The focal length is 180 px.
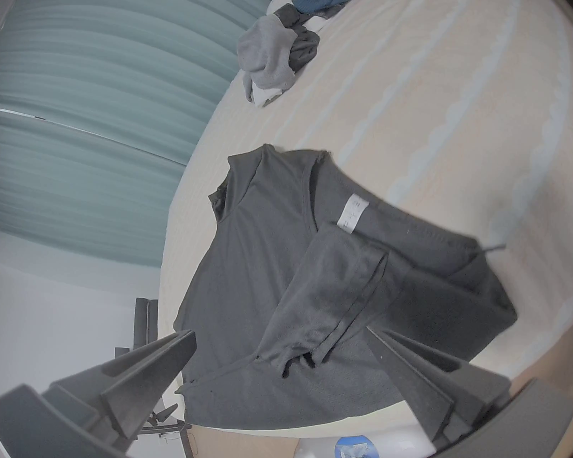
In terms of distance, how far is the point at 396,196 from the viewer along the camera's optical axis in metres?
0.137

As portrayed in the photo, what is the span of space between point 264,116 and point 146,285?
2.600m

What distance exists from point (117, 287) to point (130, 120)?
75.64 inches

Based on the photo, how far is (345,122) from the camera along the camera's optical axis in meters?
0.195

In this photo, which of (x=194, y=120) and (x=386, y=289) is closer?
(x=386, y=289)

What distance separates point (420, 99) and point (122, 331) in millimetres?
2756

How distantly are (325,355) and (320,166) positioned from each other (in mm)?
189

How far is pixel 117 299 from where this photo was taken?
1616 mm

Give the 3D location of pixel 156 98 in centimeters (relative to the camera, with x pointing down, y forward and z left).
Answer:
(-102.2, 104.6, 97.6)

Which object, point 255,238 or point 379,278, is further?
point 255,238

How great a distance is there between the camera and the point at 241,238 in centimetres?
28.8

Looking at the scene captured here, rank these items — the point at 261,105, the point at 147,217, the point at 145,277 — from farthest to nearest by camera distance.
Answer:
the point at 145,277, the point at 147,217, the point at 261,105

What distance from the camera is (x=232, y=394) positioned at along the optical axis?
8.25 inches

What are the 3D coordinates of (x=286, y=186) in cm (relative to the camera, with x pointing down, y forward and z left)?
(-5.4, 23.3, -0.1)

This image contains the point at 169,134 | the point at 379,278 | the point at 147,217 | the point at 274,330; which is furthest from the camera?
the point at 147,217

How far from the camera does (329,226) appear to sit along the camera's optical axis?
0.175 metres

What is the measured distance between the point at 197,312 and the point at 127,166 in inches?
67.47

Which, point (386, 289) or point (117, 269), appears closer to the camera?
point (386, 289)

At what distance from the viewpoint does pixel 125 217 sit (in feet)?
5.178

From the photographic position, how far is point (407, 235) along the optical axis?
0.398ft

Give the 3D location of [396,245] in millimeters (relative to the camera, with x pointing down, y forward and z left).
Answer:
(11, 125, -81)

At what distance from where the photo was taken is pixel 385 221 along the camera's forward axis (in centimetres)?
13.7

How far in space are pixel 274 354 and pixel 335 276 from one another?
111 millimetres
